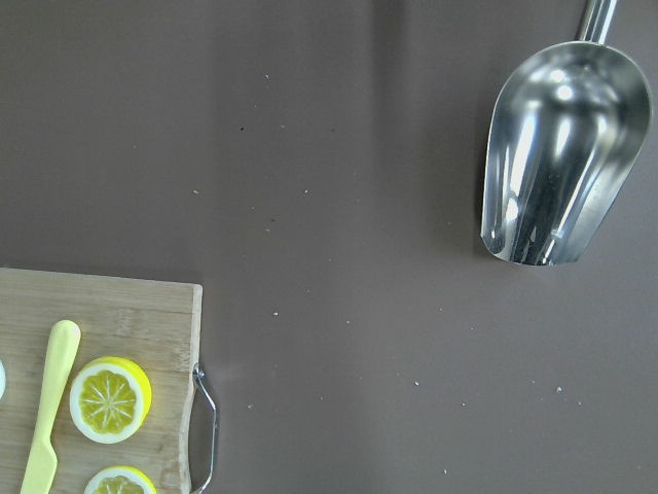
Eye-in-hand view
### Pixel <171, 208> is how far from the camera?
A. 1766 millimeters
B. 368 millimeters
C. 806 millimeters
B

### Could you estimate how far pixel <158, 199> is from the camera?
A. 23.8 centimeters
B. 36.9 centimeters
B

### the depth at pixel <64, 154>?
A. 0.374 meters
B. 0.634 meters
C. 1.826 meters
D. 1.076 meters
A

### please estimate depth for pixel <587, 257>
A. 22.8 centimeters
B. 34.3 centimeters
B

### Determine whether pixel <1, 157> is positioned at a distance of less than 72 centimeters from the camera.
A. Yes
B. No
A

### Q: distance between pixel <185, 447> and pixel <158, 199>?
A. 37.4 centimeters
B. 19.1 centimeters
B

